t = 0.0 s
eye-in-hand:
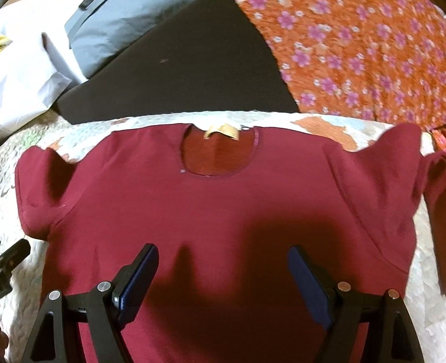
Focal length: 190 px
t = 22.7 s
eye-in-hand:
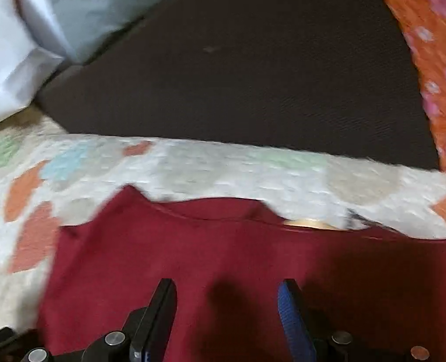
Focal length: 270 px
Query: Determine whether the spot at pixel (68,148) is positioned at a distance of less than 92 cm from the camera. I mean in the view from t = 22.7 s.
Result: Yes
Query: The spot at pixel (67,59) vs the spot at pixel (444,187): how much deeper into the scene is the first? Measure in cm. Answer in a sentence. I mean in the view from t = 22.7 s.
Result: Taking the spot at pixel (444,187) as the reference, the spot at pixel (67,59) is farther away by 29.1 cm.
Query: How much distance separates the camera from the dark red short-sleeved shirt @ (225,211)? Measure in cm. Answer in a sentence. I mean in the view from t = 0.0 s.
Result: The camera is separated from the dark red short-sleeved shirt @ (225,211) by 16.9 cm.
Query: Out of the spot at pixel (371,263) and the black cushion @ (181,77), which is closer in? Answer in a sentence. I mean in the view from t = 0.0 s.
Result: Looking at the spot at pixel (371,263) and the black cushion @ (181,77), what sits nearer the lens is the spot at pixel (371,263).
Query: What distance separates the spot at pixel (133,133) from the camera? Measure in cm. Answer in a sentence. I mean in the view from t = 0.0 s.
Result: In camera coordinates, the spot at pixel (133,133) has a depth of 24.9 cm.
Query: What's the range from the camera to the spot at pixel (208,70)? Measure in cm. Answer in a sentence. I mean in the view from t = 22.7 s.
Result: The spot at pixel (208,70) has a depth from the camera of 28.3 cm.
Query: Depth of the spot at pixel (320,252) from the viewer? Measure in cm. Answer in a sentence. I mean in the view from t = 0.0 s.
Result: The image puts the spot at pixel (320,252) at a depth of 13.1 cm.
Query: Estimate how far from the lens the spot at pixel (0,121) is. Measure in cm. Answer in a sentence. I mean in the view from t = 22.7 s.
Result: The image puts the spot at pixel (0,121) at a depth of 41.1 cm.
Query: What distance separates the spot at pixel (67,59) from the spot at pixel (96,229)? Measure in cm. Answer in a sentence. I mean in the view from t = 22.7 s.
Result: The real-world distance between the spot at pixel (67,59) and the spot at pixel (96,229) is approximately 48.8 cm.
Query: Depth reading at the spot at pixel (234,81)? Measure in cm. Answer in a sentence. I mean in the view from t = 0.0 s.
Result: Measured from the camera, the spot at pixel (234,81) is 32.3 cm away.
